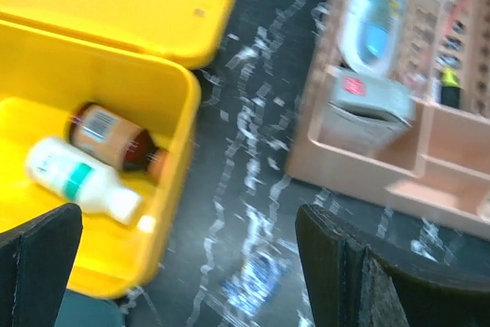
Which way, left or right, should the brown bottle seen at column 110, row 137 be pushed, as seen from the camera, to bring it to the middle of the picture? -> right
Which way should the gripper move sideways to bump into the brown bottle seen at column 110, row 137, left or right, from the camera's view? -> left
